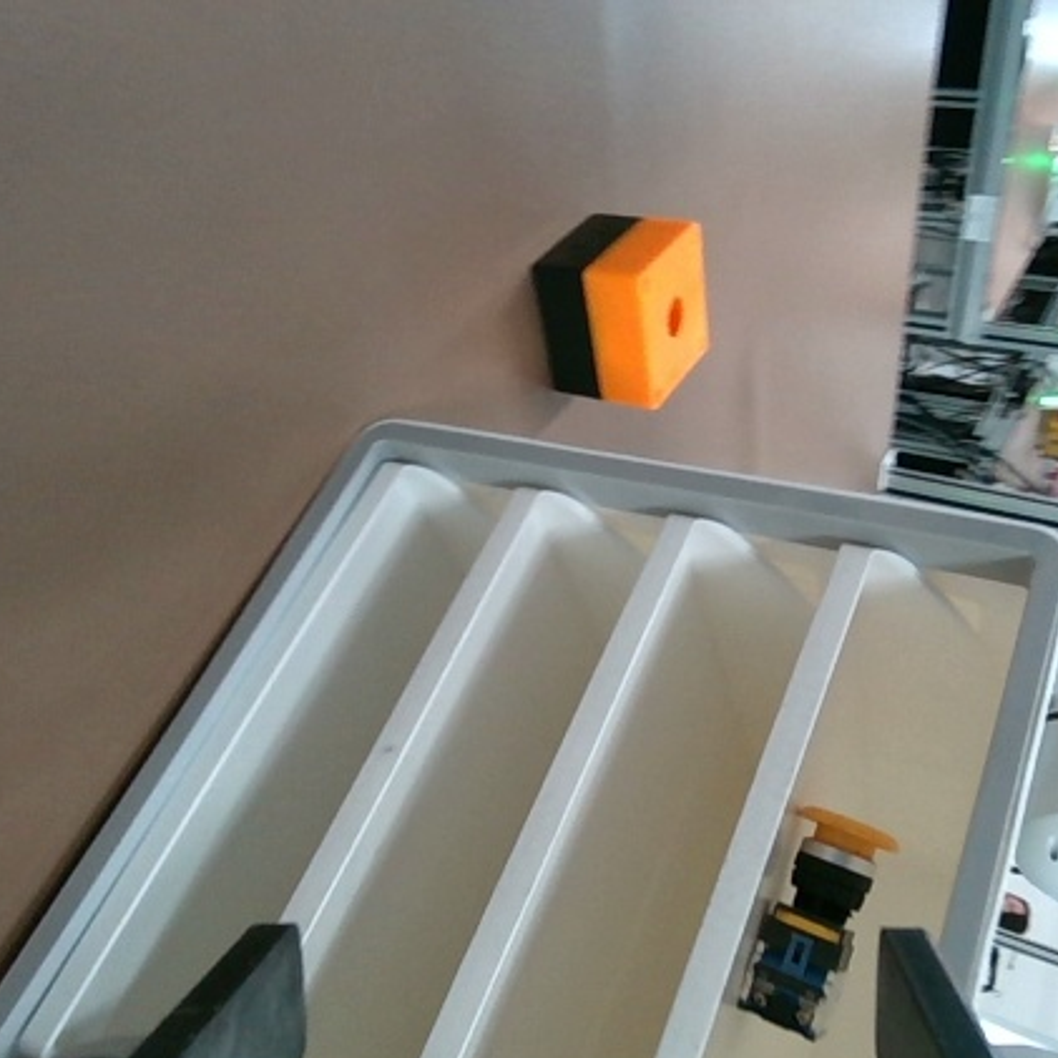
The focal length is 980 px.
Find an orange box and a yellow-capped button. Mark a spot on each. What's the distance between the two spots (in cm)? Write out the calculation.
Orange box: pixel (624, 307), depth ≈ 49.3 cm
Yellow-capped button: pixel (815, 910), depth ≈ 34.9 cm
Gap across the image ≈ 27.1 cm
Depth gap = 49.3 − 34.9 = 14.4 cm
Total distance = √(gap across the image² + depth gap²) = √(27.1² + 14.4²) = 30.7 cm
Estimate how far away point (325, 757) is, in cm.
40.5
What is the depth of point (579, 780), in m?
0.32
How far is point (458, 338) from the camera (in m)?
0.46
